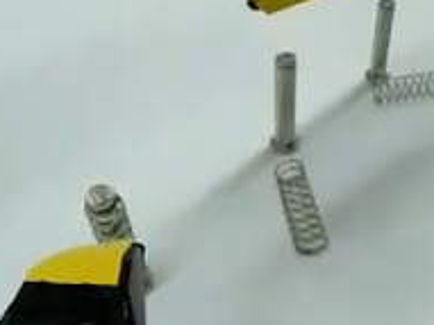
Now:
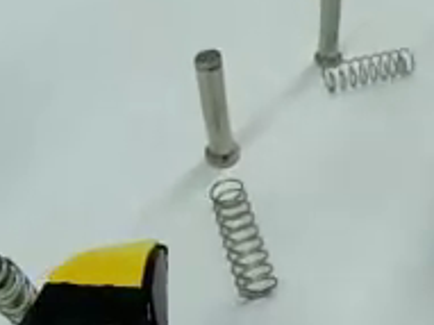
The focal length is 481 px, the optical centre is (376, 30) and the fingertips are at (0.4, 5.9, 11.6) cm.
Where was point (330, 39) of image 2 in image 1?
[380, 60]
